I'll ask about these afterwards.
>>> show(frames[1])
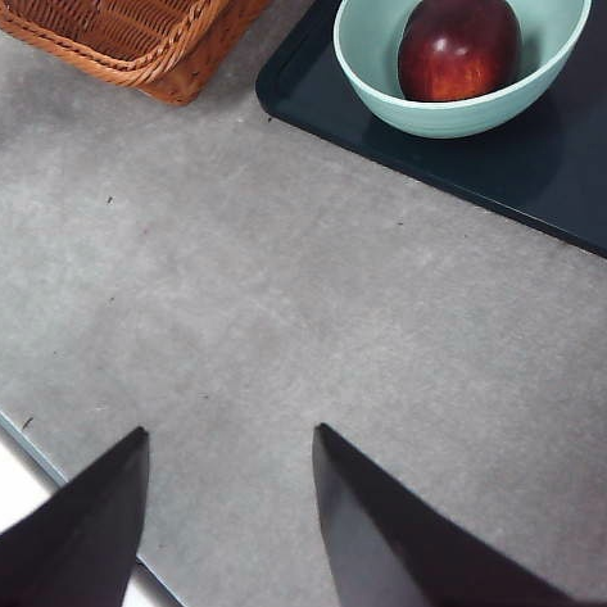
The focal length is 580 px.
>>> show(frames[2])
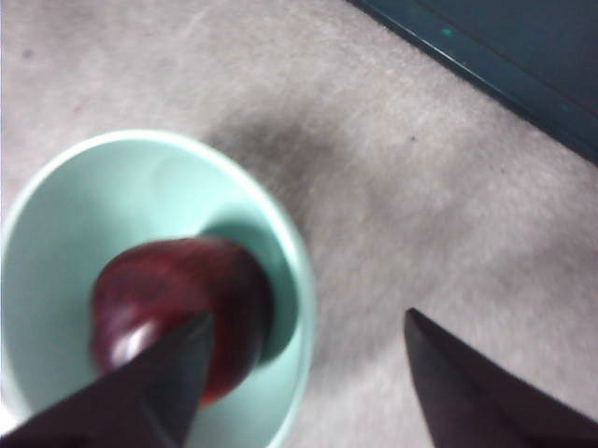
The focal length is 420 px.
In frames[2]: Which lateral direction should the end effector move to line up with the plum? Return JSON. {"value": "left"}
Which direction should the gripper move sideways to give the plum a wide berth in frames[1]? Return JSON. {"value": "left"}
